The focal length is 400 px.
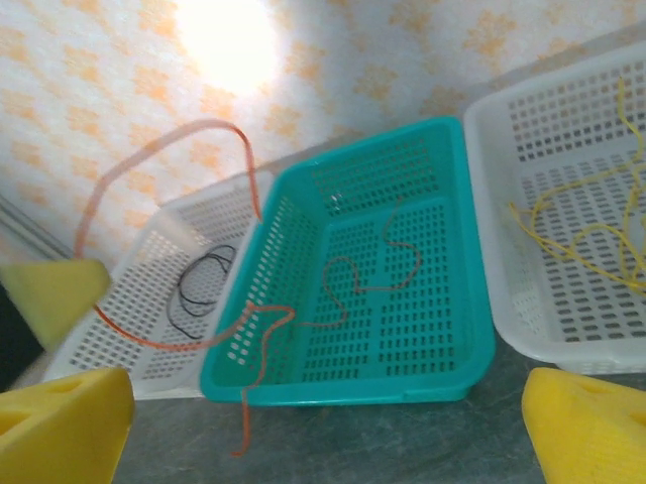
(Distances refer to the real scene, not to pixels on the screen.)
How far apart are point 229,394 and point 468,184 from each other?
0.963 ft

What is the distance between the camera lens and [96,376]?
84mm

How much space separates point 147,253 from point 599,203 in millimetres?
636

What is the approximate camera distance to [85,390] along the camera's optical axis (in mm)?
78

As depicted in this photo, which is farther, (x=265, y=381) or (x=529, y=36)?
(x=529, y=36)

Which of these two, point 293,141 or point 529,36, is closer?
point 529,36

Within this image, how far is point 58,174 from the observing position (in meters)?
0.678

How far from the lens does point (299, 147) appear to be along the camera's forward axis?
59.5 cm

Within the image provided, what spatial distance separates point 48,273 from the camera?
0.150 m

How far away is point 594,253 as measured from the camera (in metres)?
0.382

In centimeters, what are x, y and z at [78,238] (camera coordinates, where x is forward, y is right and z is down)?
(78.7, -50.1, -0.1)

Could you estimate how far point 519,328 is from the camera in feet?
0.868

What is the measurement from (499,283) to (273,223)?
305 millimetres

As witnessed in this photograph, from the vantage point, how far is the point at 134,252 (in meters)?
0.635

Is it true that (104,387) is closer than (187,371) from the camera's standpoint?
Yes

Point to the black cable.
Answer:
[196, 287]

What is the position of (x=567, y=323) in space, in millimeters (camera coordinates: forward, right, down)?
(349, 214, 75)

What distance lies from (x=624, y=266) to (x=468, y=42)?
303 millimetres
